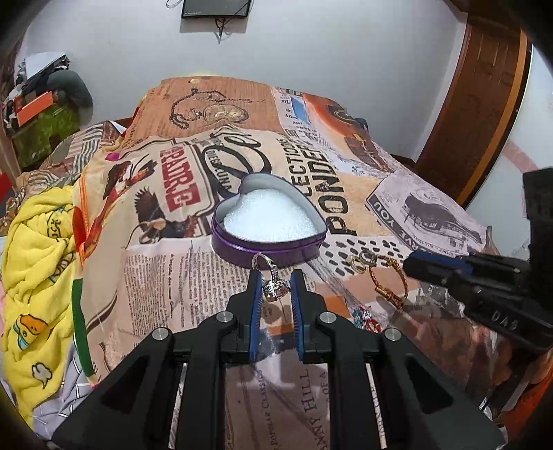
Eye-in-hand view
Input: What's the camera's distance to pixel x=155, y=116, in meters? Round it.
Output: 0.42 meters
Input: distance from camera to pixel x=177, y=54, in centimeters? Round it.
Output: 91 centimeters
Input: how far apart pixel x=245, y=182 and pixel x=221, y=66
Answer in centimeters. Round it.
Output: 132 centimeters
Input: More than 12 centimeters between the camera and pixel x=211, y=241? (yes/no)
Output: Yes
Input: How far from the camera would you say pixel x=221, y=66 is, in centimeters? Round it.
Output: 106 centimeters
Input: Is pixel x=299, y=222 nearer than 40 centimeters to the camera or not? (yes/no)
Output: Yes
